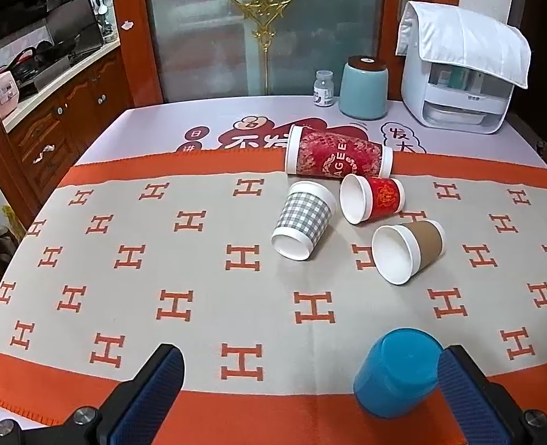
Query: Could you figure out which of the spot at (x=537, y=157) and the spot at (x=385, y=216) is farther away? Answer in a sentence.
Result: Of the spot at (x=537, y=157) and the spot at (x=385, y=216), the one with the larger depth is the spot at (x=537, y=157).
Query: what depth is the spot at (x=156, y=41) at
Answer in a sentence.
Result: Along the camera's viewing axis, the spot at (x=156, y=41) is 29.8in out.
Query: Can you see whether the spot at (x=193, y=318) or the spot at (x=272, y=394) is farther from the camera? Answer in a sentence.
Result: Of the spot at (x=193, y=318) and the spot at (x=272, y=394), the one sitting further away is the spot at (x=193, y=318).
Query: Checking: how far is the spot at (x=199, y=230) from my camera right now? Answer in a sentence.
Result: The distance from the camera to the spot at (x=199, y=230) comes out to 18.7in.
Query: The spot at (x=546, y=115) — depth? Answer in a sentence.
Result: Looking through the camera, the spot at (x=546, y=115) is about 80.1in away.
